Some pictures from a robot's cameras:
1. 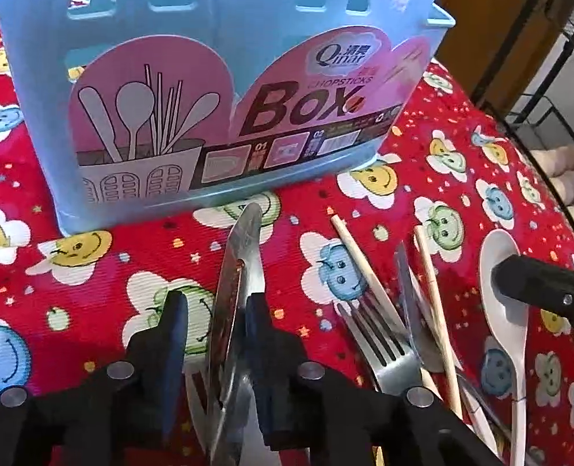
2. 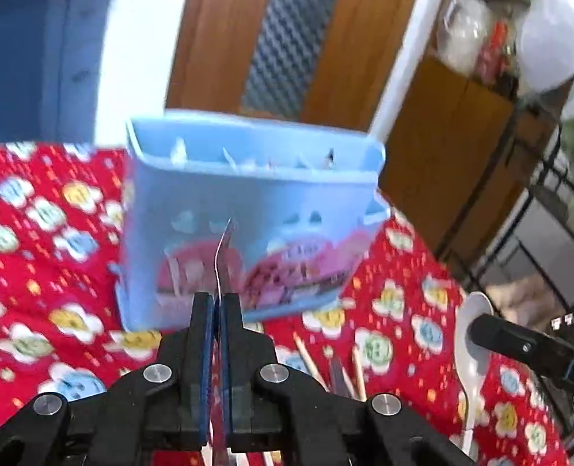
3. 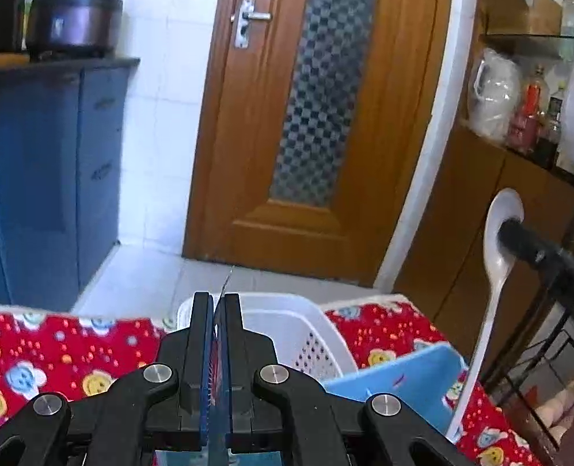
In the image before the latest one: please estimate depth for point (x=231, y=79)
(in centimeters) 128.2
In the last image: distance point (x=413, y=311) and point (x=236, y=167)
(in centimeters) 96.8
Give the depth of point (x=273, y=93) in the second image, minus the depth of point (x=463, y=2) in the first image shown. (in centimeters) 62.0
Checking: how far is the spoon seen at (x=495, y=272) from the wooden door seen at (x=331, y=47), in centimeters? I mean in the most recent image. 115.9
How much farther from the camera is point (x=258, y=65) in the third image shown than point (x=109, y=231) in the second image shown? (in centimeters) 84.6
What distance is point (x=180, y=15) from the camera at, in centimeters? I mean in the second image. 109.5
